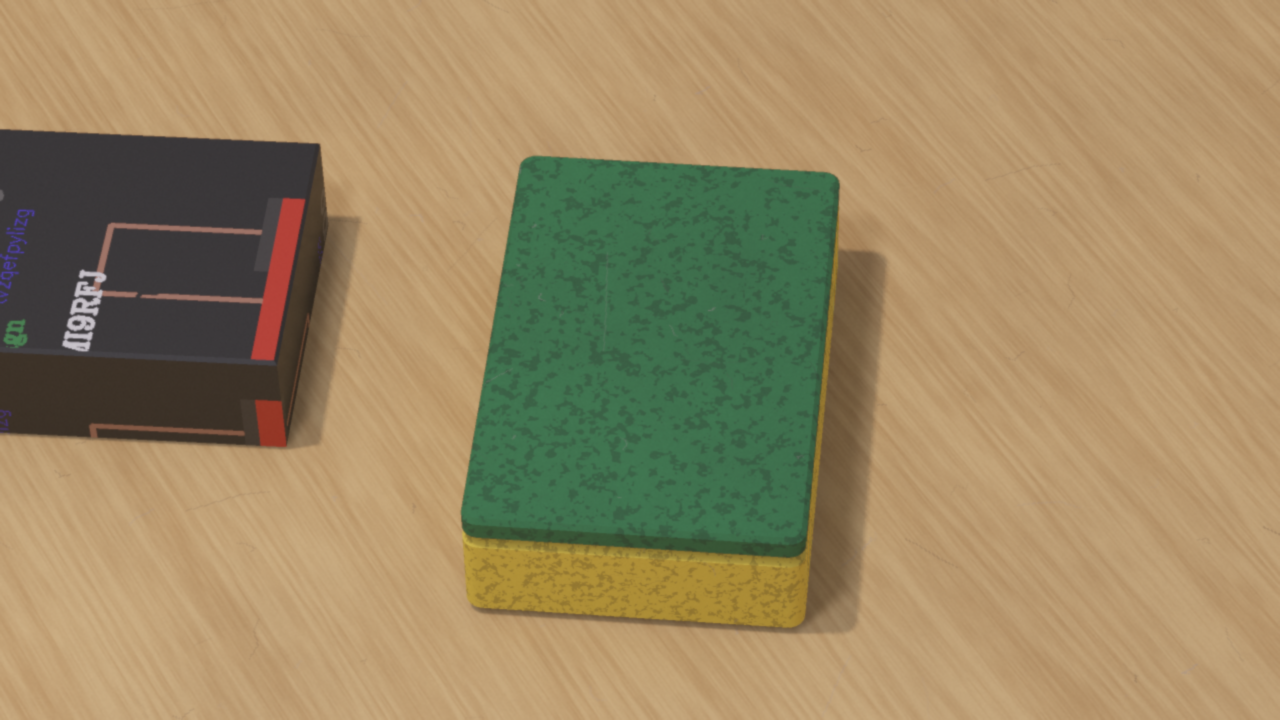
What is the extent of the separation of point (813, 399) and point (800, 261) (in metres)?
0.040

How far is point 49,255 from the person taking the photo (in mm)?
909

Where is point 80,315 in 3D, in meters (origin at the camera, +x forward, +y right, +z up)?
(0.896, -0.119, 0.009)

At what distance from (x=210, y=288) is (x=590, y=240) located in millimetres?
82

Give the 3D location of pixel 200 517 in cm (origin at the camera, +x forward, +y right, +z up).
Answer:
(89.2, -9.3, -3.3)

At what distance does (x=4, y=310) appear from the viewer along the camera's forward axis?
897 millimetres

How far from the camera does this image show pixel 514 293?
0.896 metres

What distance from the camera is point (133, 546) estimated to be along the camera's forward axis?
88.7cm

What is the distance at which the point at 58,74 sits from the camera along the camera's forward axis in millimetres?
988

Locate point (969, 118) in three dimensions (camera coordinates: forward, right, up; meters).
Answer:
(0.973, 0.076, 0.056)

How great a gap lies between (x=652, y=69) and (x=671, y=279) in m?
0.102

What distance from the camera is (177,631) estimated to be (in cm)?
87.1

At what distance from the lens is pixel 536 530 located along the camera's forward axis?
85.2 cm

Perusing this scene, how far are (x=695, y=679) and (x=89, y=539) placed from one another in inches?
5.24

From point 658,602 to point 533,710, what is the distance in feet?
0.113

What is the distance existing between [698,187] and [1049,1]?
0.127m

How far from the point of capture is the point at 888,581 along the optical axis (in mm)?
877

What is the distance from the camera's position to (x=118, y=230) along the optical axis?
91.4 cm
